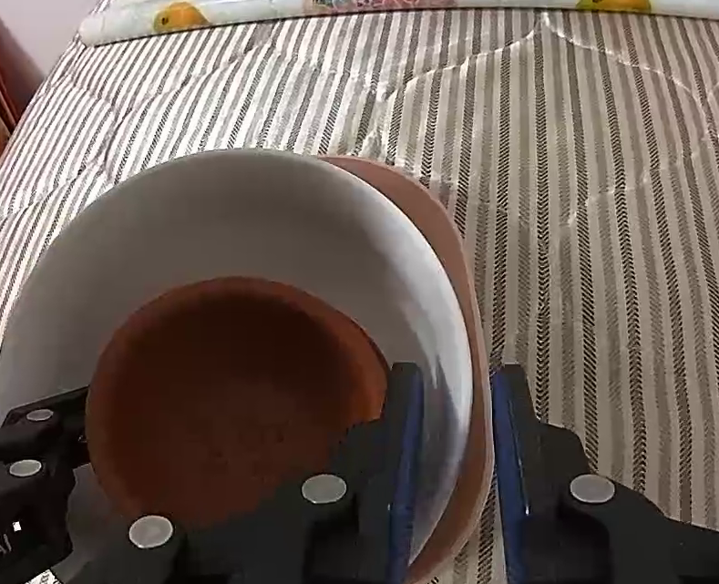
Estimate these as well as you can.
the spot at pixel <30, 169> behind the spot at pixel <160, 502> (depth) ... 167 millimetres.
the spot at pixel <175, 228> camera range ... 154 millimetres.
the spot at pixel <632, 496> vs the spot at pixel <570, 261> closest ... The spot at pixel <632, 496>.
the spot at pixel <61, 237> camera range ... 140 millimetres.
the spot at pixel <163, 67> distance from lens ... 294 millimetres.
